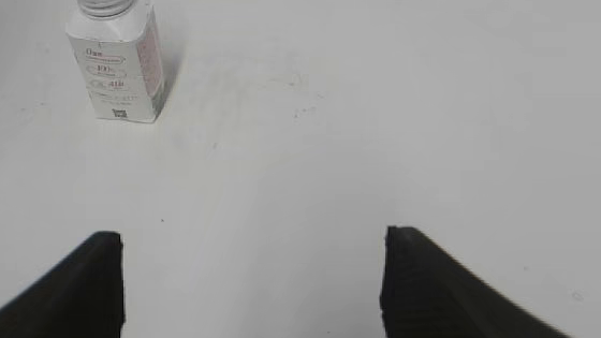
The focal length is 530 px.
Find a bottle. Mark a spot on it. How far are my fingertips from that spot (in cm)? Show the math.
Where the fingertips would meet: at (254, 268), depth ≈ 12.1 cm
Bottle: at (113, 34), depth ≈ 37.3 cm
Forward = object depth - fingertip depth = 37.3 - 12.1 = 25.2 cm
Right of the fingertips ≈ -10.2 cm
Down from the fingertips ≈ -11.2 cm
Straight-line distance = √(forward² + right² + down²) = √(25.2² + (-10.2)² + (-11.2)²) = 29.4 cm
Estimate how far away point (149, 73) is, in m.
0.412
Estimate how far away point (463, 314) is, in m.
0.083
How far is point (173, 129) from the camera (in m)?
0.440
